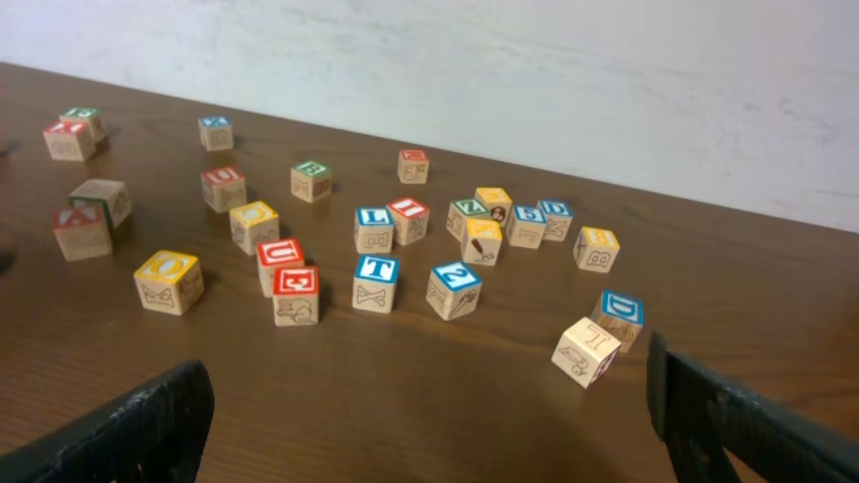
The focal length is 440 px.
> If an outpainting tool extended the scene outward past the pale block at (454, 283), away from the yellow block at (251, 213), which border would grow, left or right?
right
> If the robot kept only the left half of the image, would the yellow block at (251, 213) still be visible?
yes
